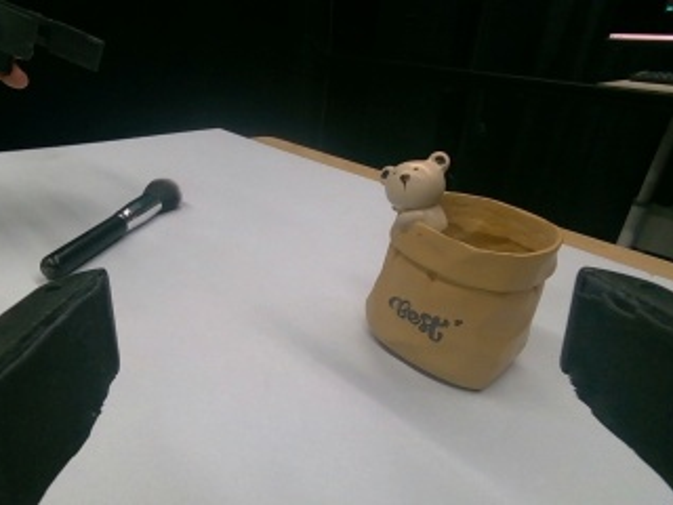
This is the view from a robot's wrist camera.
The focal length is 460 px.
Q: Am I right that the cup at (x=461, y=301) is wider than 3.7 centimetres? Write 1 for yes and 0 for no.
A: 1
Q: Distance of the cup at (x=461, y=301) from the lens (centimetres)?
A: 20.5 centimetres.
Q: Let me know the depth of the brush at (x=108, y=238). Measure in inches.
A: 13.2 inches.
